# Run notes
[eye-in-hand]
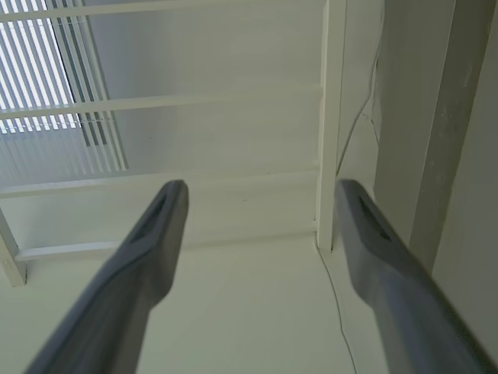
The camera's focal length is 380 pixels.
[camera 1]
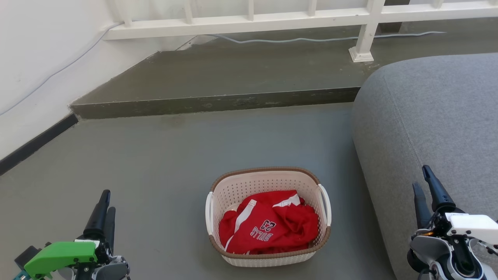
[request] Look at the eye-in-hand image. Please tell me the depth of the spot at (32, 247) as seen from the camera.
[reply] Roughly 42.6 in.
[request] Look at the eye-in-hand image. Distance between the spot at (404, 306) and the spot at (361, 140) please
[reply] About 41.3 in.
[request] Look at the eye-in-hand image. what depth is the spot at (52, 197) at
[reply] About 42.6 in from the camera.
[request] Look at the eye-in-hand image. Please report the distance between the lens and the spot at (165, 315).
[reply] Its depth is about 39.5 in.
